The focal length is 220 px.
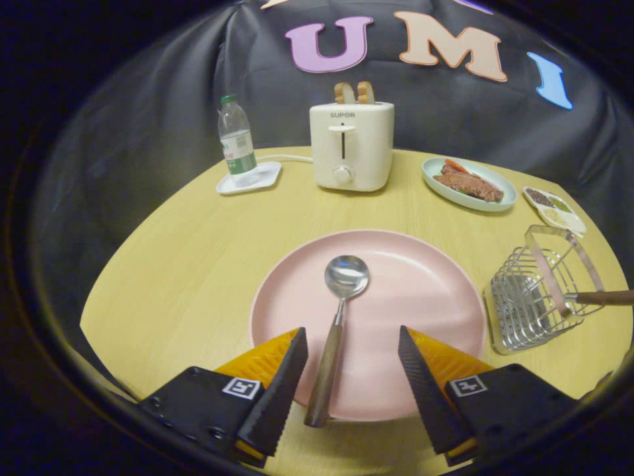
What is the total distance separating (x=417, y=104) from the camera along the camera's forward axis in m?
0.450

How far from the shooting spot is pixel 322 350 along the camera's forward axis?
17.1 centimetres

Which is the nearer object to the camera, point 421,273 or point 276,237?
point 421,273

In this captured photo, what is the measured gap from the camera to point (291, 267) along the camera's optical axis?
0.235 m

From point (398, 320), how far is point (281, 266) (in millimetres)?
135

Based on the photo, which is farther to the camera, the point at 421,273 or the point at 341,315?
the point at 421,273

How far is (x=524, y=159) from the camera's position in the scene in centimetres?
38.4

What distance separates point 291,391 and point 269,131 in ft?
2.653

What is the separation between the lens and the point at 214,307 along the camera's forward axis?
22.8 cm

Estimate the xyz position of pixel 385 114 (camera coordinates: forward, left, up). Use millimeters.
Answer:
(258, -90, 212)

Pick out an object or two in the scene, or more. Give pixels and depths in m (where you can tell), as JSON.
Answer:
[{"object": "wooden-handled utensil", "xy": [613, 296]}, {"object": "wire cutlery holder", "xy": [535, 298]}, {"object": "plate", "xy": [431, 290], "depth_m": 0.196}]

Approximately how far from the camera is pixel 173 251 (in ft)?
1.054

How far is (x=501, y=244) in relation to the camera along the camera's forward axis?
9.00 inches

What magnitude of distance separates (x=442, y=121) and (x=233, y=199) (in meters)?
0.591

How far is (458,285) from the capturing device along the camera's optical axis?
7.06 inches

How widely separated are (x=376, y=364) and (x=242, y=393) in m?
0.137

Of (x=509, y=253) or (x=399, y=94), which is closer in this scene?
(x=509, y=253)

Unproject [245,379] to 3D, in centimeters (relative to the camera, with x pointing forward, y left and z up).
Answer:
(7.9, 3.9, -7.6)
